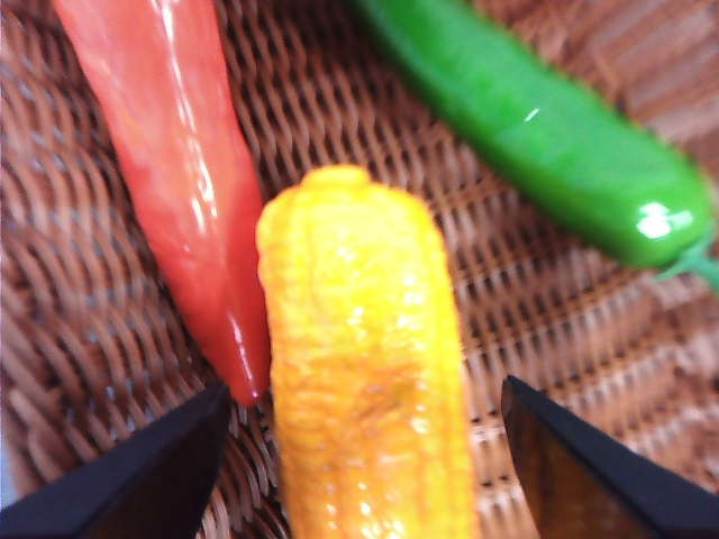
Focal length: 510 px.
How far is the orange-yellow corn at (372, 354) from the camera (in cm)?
12.0
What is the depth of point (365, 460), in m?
0.111
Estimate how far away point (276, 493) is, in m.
0.158
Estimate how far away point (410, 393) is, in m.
0.112
